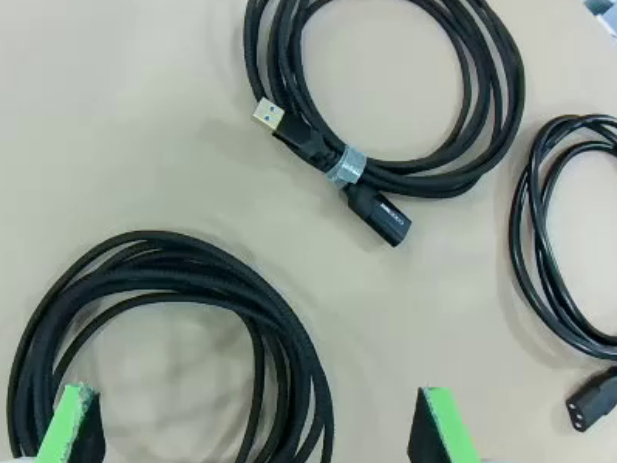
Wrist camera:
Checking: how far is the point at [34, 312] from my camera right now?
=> 8.8 in.
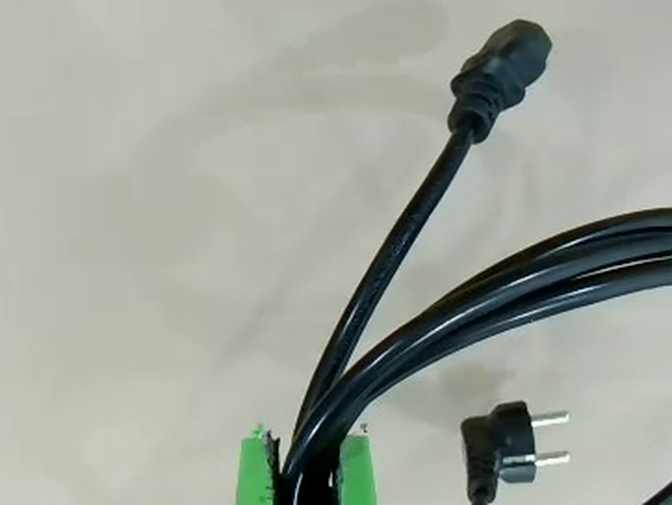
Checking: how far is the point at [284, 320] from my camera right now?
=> 11.4 in.
